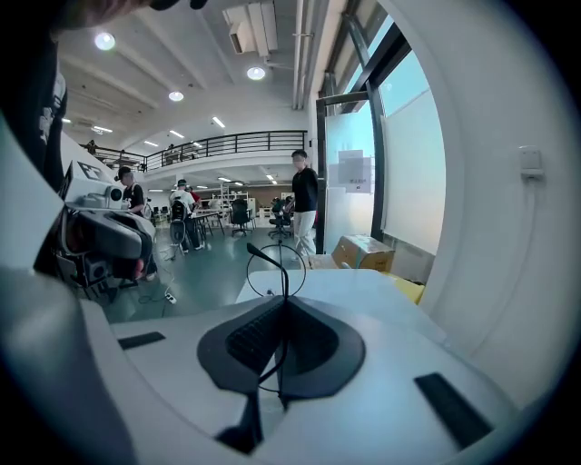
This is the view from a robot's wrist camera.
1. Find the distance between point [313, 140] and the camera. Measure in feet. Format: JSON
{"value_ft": 12.5}
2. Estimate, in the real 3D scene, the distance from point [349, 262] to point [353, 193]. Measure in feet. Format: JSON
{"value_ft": 3.8}
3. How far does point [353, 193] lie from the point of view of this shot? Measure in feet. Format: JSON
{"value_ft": 6.0}
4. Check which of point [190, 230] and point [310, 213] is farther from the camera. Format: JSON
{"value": "point [190, 230]"}
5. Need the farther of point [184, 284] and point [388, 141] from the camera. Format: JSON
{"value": "point [184, 284]"}
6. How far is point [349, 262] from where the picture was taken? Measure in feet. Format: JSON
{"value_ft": 3.6}
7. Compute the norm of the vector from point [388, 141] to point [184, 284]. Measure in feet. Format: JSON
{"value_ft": 10.3}
